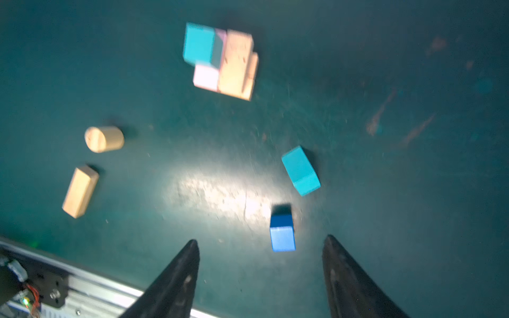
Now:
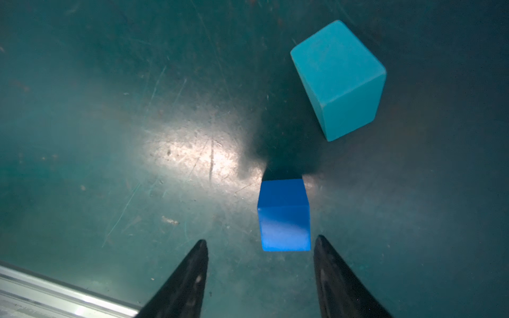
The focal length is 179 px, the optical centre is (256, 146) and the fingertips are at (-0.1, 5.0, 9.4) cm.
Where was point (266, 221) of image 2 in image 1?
[274, 235]
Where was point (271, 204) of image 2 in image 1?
[276, 227]
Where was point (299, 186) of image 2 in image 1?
[289, 218]
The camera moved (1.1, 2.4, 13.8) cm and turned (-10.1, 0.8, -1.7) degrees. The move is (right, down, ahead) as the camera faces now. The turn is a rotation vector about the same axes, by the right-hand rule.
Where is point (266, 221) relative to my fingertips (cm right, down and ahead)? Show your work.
In image 1: (274, 235)
Lens distortion: small, but non-square pixels can throw off triangulation
Depth by eye: about 10.5 cm
Right of the camera: about 0.6 cm
Down from the camera: about 4.1 cm
Offset = (right, down, depth) - fingertips = (0.6, 4.1, 10.5) - (-0.1, 5.0, 9.4) = (0.7, -0.9, 1.1) cm
Between the fingers? maybe
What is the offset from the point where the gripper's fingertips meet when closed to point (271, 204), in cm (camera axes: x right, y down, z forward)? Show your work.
In image 1: (276, 227)
Lens distortion: small, but non-square pixels can throw off triangulation
Depth by eye: about 10.4 cm
Right of the camera: about 0.9 cm
Down from the camera: about 3.1 cm
Offset = (right, down, depth) - fingertips = (0.9, 3.1, 10.4) - (-0.1, 5.0, 9.4) = (1.0, -1.9, 1.0) cm
Between the fingers? no
